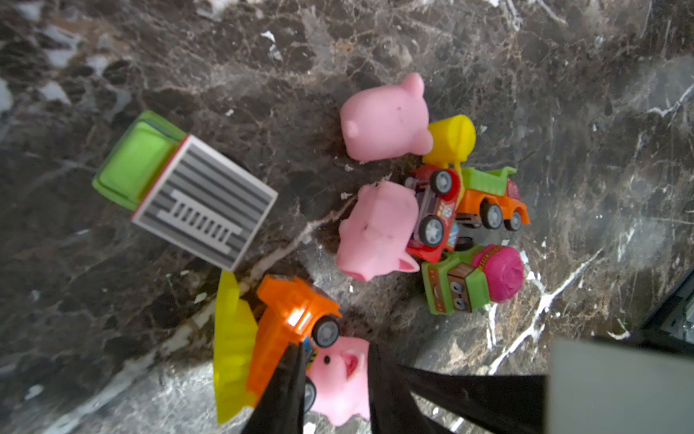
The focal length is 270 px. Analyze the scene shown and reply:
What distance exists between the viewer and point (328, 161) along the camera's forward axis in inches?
5.07

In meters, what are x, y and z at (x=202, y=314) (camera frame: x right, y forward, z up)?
(-0.060, 0.110, -0.038)

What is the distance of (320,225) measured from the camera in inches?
5.14

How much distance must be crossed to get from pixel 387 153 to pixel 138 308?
0.379 ft

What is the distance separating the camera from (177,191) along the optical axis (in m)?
0.070

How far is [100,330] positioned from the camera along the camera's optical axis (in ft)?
0.310

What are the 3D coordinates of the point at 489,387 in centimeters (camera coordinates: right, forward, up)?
(5.6, 11.0, -6.2)

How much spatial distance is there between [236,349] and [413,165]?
12.0 centimetres

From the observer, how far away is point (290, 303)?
10.2 centimetres

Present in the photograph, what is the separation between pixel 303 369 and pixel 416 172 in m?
0.104

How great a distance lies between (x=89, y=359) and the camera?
9.4cm

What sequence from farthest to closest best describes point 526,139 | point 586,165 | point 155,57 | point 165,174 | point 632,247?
point 632,247 → point 586,165 → point 526,139 → point 155,57 → point 165,174

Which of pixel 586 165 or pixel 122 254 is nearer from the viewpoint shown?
pixel 122 254

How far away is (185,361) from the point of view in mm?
109

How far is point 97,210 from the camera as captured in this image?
9.0 centimetres

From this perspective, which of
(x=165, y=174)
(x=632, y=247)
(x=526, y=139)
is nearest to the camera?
(x=165, y=174)

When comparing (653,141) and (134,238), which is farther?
(653,141)

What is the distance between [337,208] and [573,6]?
253 mm

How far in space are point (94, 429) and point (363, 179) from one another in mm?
141

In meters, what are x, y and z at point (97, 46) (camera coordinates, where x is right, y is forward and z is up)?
(-0.085, 0.085, 0.054)

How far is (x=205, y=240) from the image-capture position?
74 mm

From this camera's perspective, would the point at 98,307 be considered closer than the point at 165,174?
No
